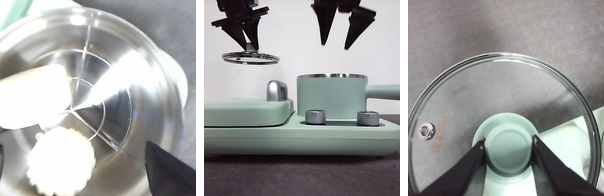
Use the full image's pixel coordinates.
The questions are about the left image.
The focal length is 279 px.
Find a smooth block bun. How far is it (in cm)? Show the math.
Position in the image: (29, 95)
Edges: (22, 71), (41, 121)
Size in the image = √((41 - 22)² + (121 - 71)²) = 53 px
Actual size ≈ 3.9 cm
Depth = focal length × actual size / size in the image = 279 × 3.9 / 53 = 20.5 cm
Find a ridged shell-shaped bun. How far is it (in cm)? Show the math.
Position in the image: (59, 162)
Edges: (31, 150), (91, 176)
Size in the image = √((91 - 31)² + (176 - 150)²) = 65 px
Actual size ≈ 5.3 cm
Depth = focal length × actual size / size in the image = 279 × 5.3 / 65 = 22.7 cm
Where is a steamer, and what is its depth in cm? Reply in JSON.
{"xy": [142, 61], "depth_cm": 18.8}
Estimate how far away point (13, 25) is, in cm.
18.9
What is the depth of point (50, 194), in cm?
21.3
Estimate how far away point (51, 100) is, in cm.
20.2
